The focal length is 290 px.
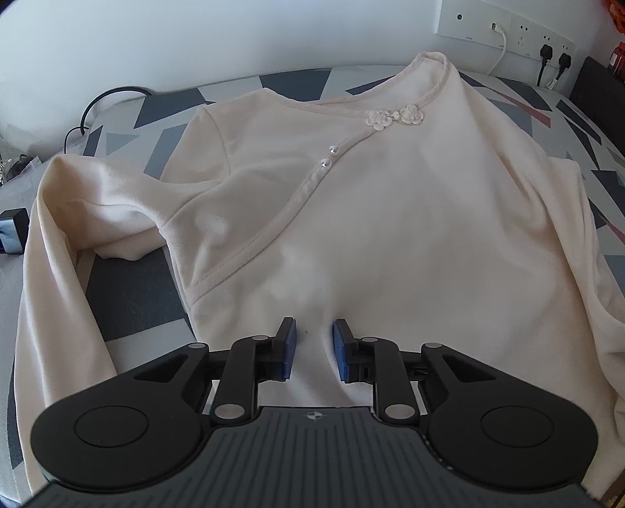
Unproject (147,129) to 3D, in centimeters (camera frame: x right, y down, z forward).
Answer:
(-21.9, -16.7, 31.1)

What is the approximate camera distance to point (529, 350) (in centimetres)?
14.7

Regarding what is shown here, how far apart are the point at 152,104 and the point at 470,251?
1.451 feet

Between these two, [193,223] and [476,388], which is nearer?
[476,388]

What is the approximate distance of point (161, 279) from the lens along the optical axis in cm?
19.0

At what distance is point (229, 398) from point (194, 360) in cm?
2.4

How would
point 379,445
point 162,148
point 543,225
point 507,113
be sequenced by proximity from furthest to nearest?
1. point 507,113
2. point 162,148
3. point 543,225
4. point 379,445

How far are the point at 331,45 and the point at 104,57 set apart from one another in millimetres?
352

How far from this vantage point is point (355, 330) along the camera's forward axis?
0.529 feet

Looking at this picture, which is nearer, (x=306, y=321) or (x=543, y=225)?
(x=306, y=321)

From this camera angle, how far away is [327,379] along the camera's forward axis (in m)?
0.146

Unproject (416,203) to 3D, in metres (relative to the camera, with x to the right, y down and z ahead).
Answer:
(0.078, -0.041, 0.211)

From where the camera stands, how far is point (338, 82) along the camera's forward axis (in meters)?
0.346

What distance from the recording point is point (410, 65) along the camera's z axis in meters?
0.288

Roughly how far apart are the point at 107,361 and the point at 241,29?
1.396 ft

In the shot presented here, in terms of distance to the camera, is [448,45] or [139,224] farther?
[448,45]

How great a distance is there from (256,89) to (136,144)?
17.4 cm

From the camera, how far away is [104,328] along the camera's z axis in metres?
0.171

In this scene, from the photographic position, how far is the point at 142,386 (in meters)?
0.063

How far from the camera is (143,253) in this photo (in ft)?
0.655

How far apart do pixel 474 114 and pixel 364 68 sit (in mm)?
204

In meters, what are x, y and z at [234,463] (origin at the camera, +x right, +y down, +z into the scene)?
(-0.015, 0.039, 0.044)

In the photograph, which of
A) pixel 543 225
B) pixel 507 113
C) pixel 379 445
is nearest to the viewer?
pixel 379 445
